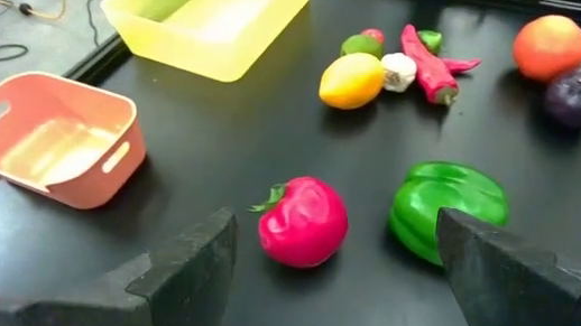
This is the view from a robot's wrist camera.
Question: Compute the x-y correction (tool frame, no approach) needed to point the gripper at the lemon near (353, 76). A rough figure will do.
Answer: right: 38 millimeters and up: 7 millimeters

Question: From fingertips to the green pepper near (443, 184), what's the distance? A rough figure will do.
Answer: 184 millimeters

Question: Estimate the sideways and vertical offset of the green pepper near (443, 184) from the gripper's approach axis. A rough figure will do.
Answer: right: 91 millimeters and down: 54 millimeters

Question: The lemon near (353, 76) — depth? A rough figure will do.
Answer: 378 millimeters

